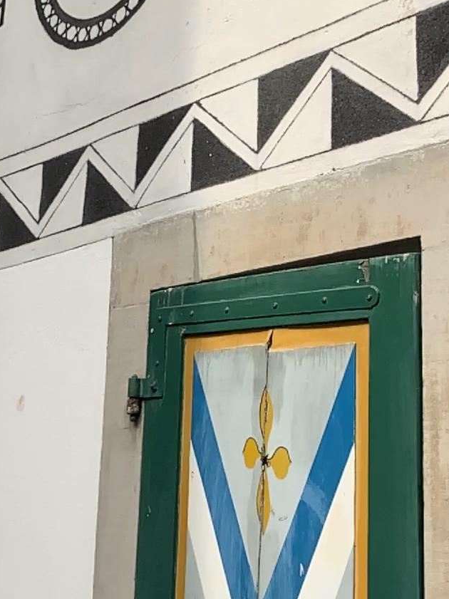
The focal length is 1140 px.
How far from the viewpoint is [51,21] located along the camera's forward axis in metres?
2.95

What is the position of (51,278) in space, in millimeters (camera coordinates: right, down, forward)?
(-415, -53, 2760)

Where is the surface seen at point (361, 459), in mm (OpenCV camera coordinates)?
(228, 265, 1901)

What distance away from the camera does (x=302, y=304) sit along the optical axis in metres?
2.05

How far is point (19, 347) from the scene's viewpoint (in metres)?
2.83

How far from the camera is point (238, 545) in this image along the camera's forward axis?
7.00ft

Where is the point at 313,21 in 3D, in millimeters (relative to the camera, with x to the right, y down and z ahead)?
(169, -527, 2130)

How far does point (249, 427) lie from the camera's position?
2.14 m

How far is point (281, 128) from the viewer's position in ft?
7.13

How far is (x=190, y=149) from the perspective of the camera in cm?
239

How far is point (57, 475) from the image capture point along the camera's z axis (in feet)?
8.54

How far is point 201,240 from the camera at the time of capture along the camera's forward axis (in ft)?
7.64
